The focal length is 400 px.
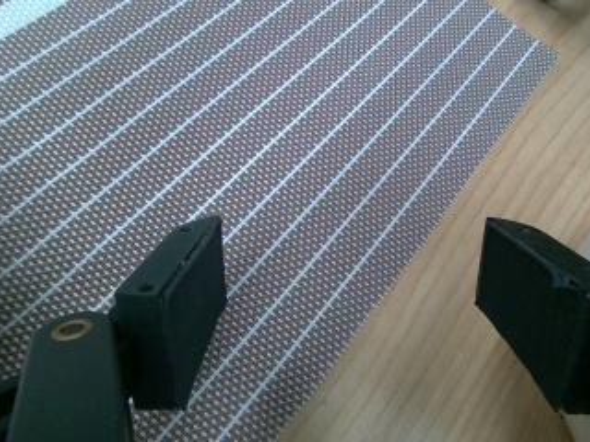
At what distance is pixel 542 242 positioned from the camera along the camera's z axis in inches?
3.21

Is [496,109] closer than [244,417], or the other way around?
[244,417]

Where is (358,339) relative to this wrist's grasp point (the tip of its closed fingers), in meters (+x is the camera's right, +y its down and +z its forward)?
(0.005, 0.031, 0.015)

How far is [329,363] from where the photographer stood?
12.4 cm

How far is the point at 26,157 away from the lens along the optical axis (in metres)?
0.128

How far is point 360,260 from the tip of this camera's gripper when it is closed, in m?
0.024

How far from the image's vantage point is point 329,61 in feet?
0.517

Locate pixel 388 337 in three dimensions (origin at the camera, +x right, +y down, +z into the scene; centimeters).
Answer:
(3.1, 3.8, 12.9)

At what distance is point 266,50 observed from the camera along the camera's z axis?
15.4 centimetres

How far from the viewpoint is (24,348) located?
0.113 m

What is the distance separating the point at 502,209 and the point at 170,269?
0.129 m

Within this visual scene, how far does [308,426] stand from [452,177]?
0.334 feet

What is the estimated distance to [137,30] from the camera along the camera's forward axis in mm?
148

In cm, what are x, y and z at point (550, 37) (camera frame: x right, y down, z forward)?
(12.2, -8.8, 18.3)

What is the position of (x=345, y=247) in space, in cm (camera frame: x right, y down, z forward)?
(1.7, 0.9, 13.6)

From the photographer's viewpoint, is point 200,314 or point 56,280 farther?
point 56,280

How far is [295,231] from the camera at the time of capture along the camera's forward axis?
0.135m

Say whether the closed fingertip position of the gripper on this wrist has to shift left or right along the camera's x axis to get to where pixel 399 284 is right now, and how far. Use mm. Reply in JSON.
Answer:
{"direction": "right", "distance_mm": 20}

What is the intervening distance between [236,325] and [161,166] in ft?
0.188

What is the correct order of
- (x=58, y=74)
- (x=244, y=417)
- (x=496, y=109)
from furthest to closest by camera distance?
(x=496, y=109)
(x=58, y=74)
(x=244, y=417)

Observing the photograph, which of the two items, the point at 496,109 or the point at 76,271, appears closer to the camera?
the point at 76,271

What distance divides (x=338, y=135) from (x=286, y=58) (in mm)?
37

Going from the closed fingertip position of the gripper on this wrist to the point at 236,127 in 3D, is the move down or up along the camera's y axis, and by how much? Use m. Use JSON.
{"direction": "up", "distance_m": 0.040}

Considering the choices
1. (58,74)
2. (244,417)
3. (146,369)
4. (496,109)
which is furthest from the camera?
(496,109)

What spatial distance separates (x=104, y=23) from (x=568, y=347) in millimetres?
169

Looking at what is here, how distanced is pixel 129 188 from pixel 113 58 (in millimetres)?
50

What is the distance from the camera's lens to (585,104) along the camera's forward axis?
0.572 feet
